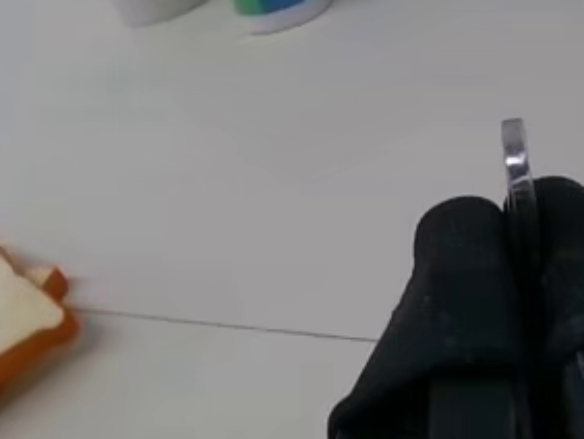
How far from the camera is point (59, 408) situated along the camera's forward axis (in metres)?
0.32

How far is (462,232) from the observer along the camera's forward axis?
0.09 meters

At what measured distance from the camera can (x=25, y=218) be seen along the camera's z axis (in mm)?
438

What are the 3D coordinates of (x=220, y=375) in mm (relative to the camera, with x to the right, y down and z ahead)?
(-24, 55, 299)

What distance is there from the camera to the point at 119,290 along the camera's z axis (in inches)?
14.19

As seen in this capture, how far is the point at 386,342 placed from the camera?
0.239 feet

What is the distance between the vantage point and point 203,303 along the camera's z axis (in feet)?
1.09

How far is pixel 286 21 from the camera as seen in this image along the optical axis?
1.642ft

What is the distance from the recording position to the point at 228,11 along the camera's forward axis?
0.56 m

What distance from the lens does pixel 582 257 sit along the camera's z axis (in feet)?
0.25
